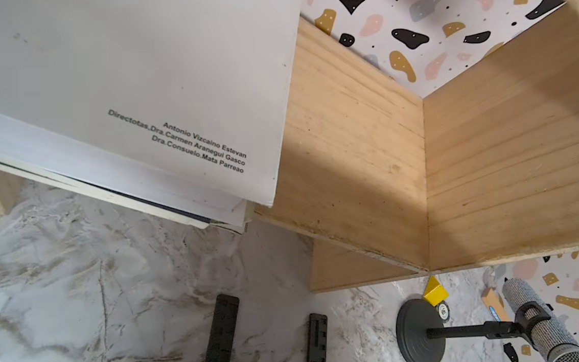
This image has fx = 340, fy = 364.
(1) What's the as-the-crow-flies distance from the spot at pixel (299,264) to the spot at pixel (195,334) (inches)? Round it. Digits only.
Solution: 7
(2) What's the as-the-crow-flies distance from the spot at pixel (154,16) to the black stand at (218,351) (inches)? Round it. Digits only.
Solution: 14
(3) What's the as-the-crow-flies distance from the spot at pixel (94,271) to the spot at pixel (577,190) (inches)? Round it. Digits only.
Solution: 18
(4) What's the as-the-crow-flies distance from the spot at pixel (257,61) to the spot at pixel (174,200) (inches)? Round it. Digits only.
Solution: 3
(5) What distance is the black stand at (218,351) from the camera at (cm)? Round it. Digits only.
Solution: 40
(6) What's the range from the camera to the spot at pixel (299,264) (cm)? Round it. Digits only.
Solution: 50
